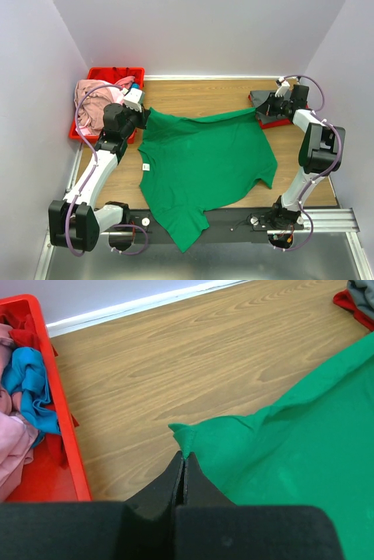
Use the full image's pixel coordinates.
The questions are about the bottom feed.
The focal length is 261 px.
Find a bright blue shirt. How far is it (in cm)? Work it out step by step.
Position in the image: (29, 385)
Endpoints: (16, 349), (41, 439)
Size in the image = √((41 − 16)² + (439 − 349)²) = 93 px
True size ≈ 12.2 cm
Distance = focal length × true size / size in the image = 261 × 12.2 / 93 = 34.2 cm
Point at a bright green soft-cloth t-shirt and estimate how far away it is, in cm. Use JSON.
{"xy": [314, 448], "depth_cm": 38.9}
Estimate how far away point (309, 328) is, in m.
0.511
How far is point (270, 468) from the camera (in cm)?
37.0
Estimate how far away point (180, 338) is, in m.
0.481
